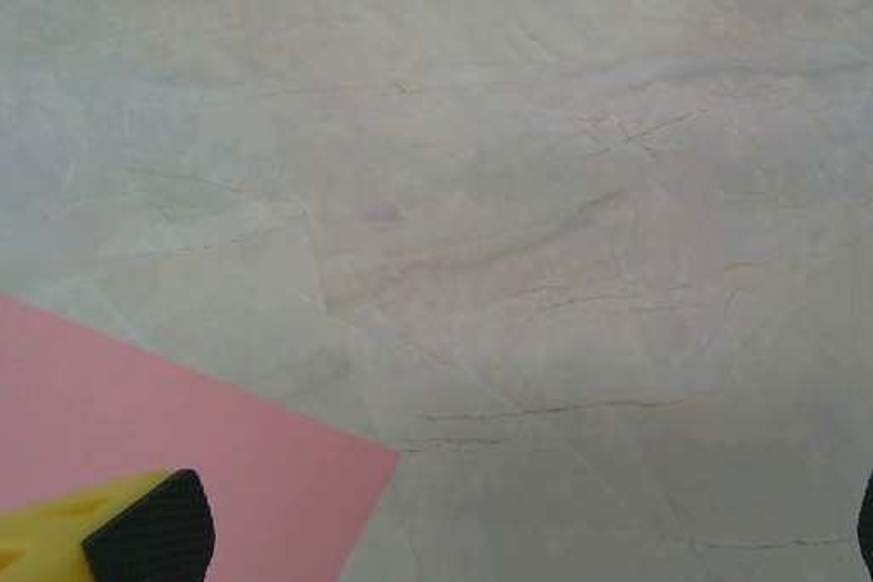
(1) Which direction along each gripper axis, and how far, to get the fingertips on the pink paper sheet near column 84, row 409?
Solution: Left 12.0 centimetres / down 4.5 centimetres / forward 7.3 centimetres
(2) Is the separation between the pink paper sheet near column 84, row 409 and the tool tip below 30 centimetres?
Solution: Yes
